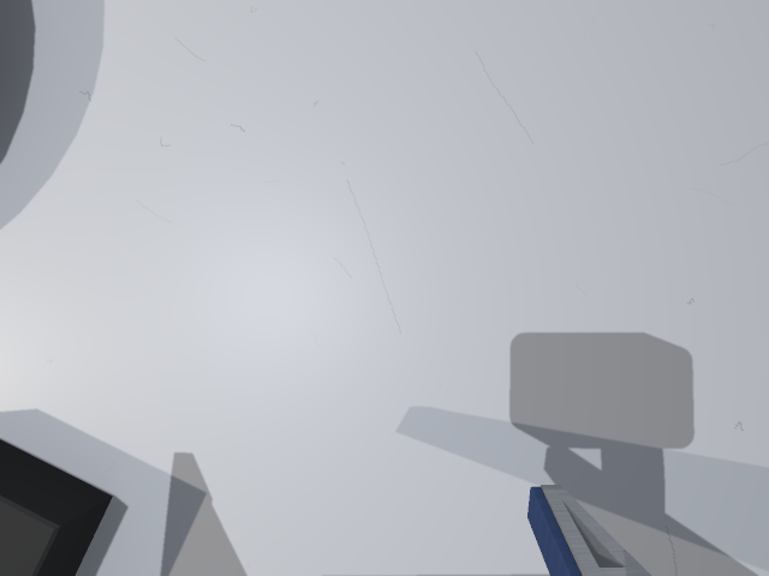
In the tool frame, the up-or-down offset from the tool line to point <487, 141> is 0.067 meters up.
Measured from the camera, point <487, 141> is 0.149 meters away.
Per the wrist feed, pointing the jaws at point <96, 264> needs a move up.
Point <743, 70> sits 0.197 meters from the gripper's fingertips.
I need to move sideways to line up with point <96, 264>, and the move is 0.072 meters left.
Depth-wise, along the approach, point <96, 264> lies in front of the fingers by 0.079 meters.
